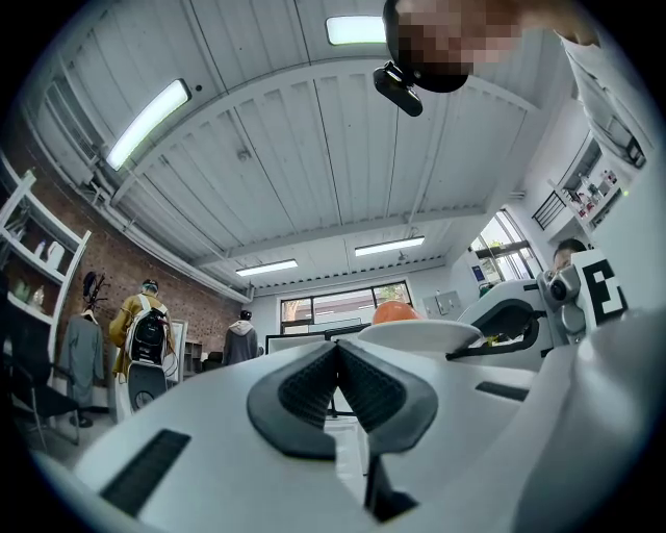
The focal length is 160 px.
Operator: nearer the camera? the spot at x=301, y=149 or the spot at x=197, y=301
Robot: Closer: the spot at x=301, y=149
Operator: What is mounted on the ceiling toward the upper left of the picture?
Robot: It is a long, bright white light.
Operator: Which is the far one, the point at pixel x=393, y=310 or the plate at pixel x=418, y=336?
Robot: The point at pixel x=393, y=310 is the farther one.
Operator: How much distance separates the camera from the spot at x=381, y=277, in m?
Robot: Depth: 4.06 m.
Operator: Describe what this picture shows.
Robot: A wide-angle view past a dark two-fingered gripper shows a room with a white metal ceiling, a brick wall on the left, a white dish holding something orange, and a few figures in the background.
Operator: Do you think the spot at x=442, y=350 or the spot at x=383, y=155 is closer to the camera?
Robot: I'd say the spot at x=442, y=350.
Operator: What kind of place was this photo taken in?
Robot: An indoor workshop or office space
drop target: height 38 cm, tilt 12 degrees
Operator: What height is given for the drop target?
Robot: 38 cm
